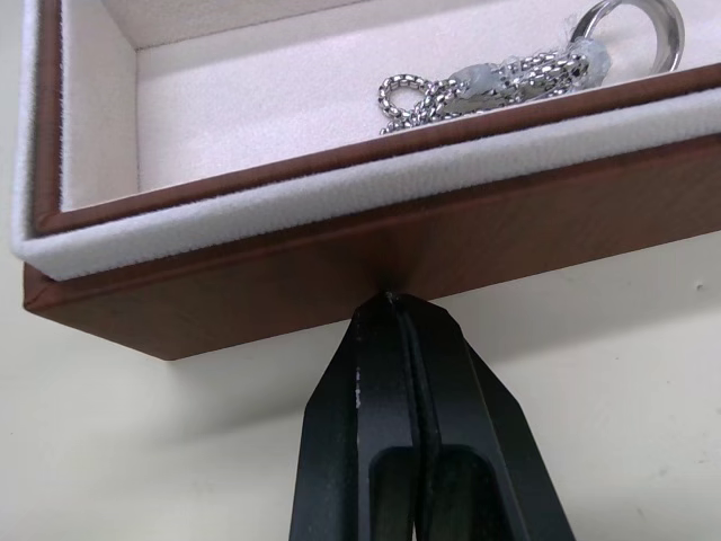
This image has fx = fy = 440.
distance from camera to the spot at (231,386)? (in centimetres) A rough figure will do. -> 12 centimetres
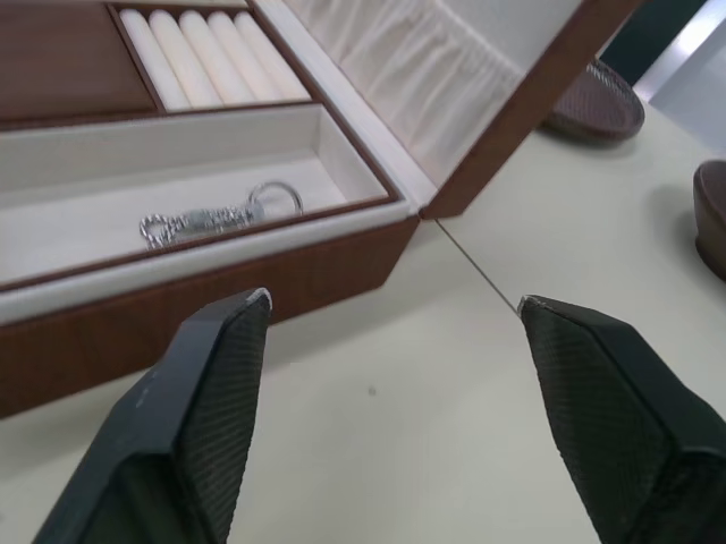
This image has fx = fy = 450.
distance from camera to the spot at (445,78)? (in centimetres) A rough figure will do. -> 20 centimetres
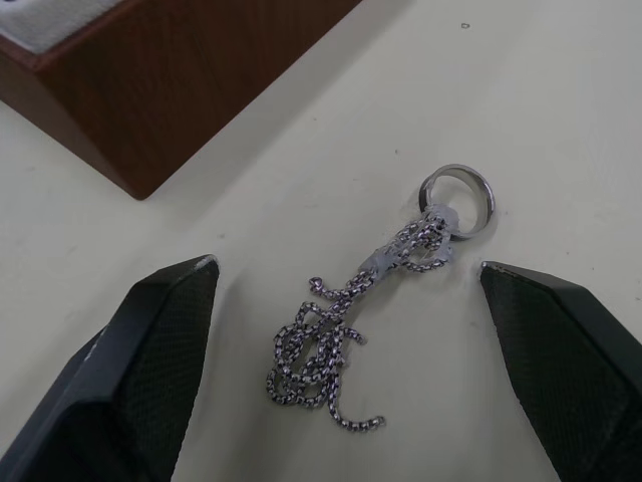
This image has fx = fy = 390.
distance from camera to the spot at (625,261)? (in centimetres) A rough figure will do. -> 11 centimetres
